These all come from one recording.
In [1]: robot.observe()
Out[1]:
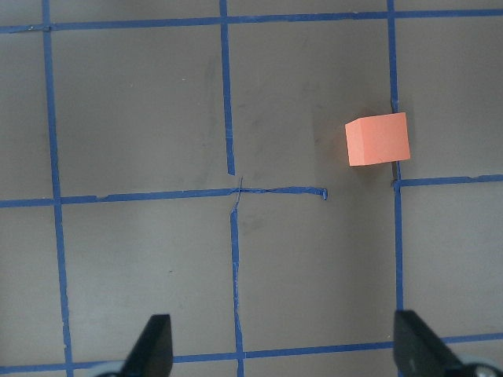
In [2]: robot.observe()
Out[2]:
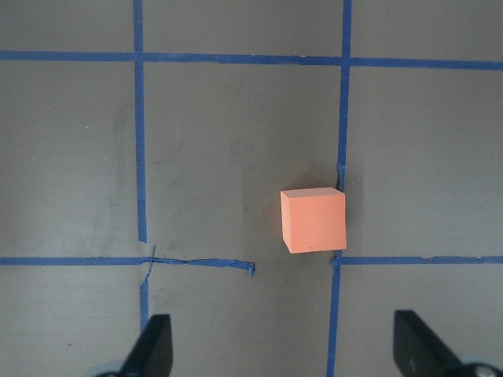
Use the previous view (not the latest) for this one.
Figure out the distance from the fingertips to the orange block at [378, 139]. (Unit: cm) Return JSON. {"answer_cm": 35.4}
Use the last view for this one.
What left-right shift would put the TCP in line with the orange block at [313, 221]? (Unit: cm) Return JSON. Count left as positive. {"left_cm": -5.0}
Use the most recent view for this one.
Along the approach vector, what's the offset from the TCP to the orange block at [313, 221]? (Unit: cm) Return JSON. {"answer_cm": 22.3}
